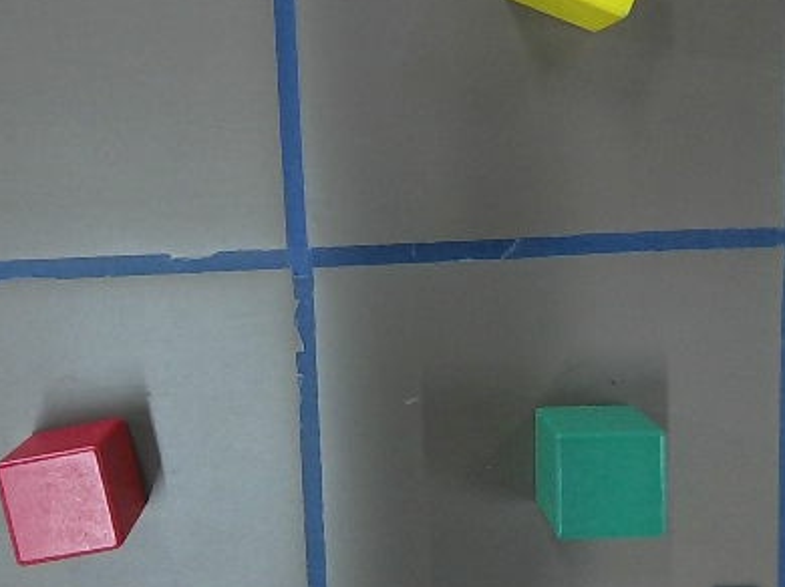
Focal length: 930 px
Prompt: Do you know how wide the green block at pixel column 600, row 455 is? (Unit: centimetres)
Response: 6.0

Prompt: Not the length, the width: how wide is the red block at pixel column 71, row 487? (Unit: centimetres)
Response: 6.5

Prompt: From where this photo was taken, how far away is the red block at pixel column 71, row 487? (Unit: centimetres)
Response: 41.9

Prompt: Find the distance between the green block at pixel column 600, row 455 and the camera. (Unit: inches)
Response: 16.7

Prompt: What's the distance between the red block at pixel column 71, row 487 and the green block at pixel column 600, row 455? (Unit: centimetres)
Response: 24.0

